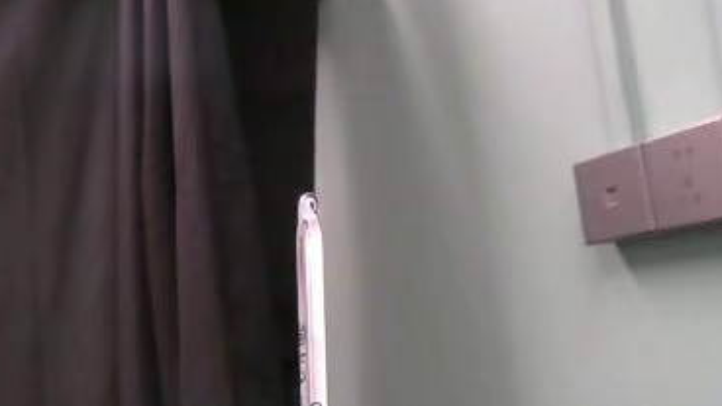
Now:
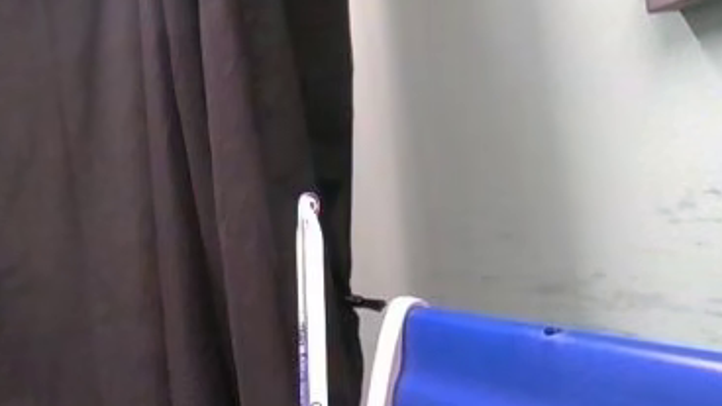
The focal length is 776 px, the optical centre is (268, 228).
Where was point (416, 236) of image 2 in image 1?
out of view
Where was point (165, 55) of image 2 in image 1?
[141, 239]
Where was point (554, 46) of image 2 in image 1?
[503, 256]
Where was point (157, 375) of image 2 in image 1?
out of view
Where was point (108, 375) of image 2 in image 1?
out of view
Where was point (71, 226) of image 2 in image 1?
[35, 396]
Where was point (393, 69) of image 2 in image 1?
[354, 254]
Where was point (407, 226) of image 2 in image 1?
[364, 405]
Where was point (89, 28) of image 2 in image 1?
[68, 204]
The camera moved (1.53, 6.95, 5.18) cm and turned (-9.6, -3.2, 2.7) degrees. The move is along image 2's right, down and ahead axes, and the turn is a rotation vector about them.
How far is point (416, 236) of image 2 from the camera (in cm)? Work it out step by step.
Match in image 1: out of view, so can't triangulate
Depth by eye ≈ 122.4 cm
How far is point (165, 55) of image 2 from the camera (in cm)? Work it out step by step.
Match in image 1: (141, 239)
Lens distortion: small
Without the rotation = (141, 239) rotated by (9.6, 3.2, -2.7) degrees = (182, 113)
Disparity in y = 113 - 55 = 58 px
Pixels from centre = 113 - 228 = -115 px
Depth = (focal length * move down - pixels from centre * move ahead) / disparity = (776 * 6.95 - (-115) * 5.18) / 58 = (5393.2 - (-595.7)) / 58 = 5988.9 / 58 = 103.3 cm
